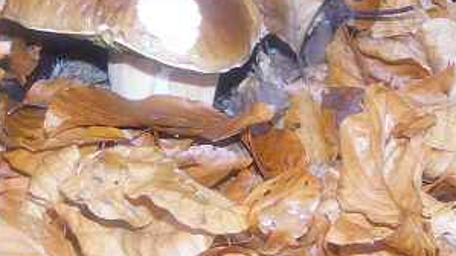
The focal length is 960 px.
The white mushroom stem seen at [157, 78] and point [401, 243] differ in depth, and the closer of them is point [401, 243].
Along the camera's viewing axis, the brown leaf seen at [148, 115] is 42.9 centimeters out.
The vector from the mushroom seen at [148, 2] to the white mushroom stem seen at [157, 78] has a length of 6.4 centimeters.
